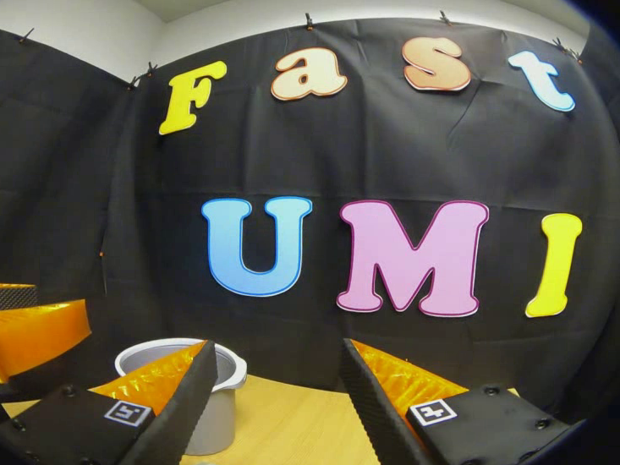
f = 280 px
Is the point at x=281, y=187 nearer the camera than the point at x=391, y=129, or is it the reverse?
point at x=391, y=129
How far into the scene is the point at x=448, y=368, counting from the camera, in cm?
56.4
Is it more than 100 cm from the camera to the point at x=358, y=40?
No
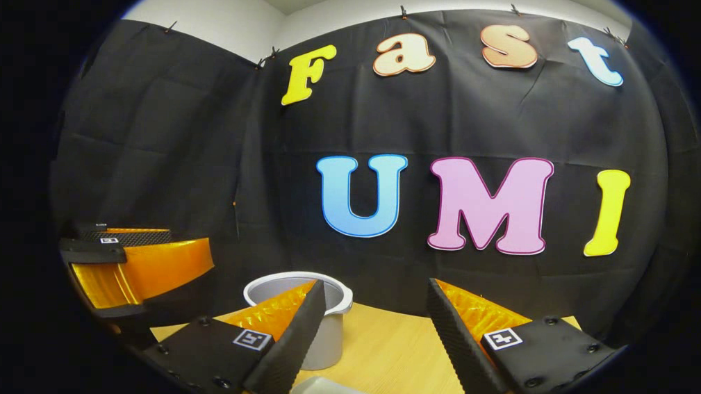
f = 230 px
Is the point at x=531, y=285 nearer the camera than the point at x=244, y=83, or is it the reverse?
point at x=531, y=285
How far into the scene is the point at x=498, y=42, counting from the camera, in cm?
40.1
Is it more than 90 cm from the camera to the point at x=492, y=68?
No
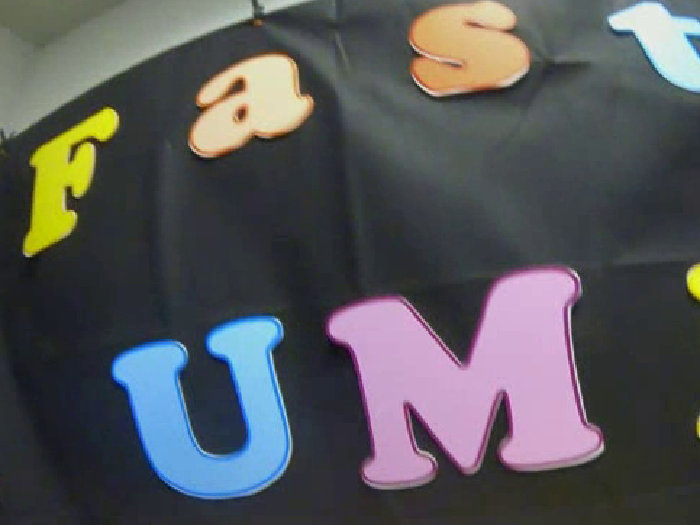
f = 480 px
Is the point at x=434, y=287 nearer the camera than the point at x=61, y=454, or is it the reverse?
point at x=434, y=287
How far into the scene is the point at x=118, y=374, counting from the camera, in cm?
60.2
Is it more than 40 cm from the camera to the point at x=354, y=67?
Yes
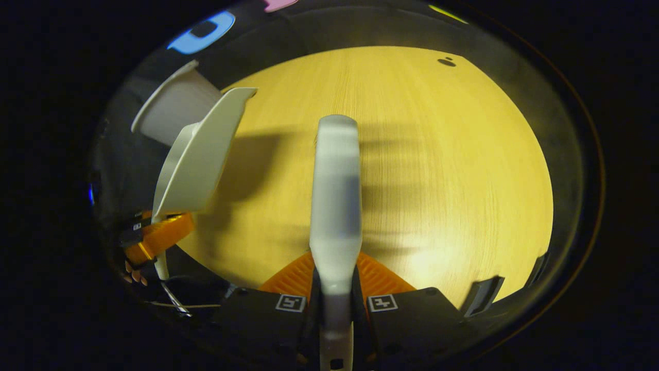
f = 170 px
How far into the scene is the point at x=312, y=286, counting from the camera, in cm?
8.7
Is it more than 50 cm from the camera to the point at x=243, y=209?
No
